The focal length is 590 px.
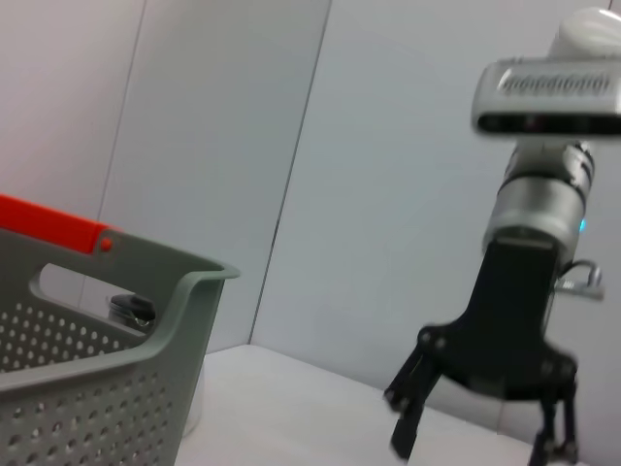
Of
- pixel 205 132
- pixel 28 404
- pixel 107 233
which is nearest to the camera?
pixel 28 404

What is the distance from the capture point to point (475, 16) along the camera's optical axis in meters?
0.846

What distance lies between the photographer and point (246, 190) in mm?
825

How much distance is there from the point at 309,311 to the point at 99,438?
2.158 ft

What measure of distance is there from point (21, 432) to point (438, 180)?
0.717 metres

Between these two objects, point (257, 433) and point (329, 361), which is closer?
point (257, 433)

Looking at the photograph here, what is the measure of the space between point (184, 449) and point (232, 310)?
13.65 inches

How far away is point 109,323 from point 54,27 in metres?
0.252

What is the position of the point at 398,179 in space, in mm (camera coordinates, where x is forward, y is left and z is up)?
(875, -140, 86)

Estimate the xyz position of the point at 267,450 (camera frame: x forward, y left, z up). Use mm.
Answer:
(570, 35, -205)

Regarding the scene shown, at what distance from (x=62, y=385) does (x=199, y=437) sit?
0.354m

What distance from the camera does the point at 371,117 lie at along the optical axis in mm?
892

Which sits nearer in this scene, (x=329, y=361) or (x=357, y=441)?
(x=357, y=441)

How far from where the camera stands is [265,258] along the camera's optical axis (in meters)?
0.929

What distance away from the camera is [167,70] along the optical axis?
24.35 inches

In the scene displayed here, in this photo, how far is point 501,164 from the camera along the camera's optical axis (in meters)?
0.828

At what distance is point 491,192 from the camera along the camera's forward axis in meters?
0.832

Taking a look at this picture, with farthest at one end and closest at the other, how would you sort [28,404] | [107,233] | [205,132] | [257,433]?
1. [205,132]
2. [257,433]
3. [107,233]
4. [28,404]

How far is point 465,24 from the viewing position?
2.793 feet

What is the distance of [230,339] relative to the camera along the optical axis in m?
0.889

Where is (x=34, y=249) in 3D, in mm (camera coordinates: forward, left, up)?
(428, 193, -9)

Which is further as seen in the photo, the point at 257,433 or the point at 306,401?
the point at 306,401

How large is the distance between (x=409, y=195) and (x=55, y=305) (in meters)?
0.568
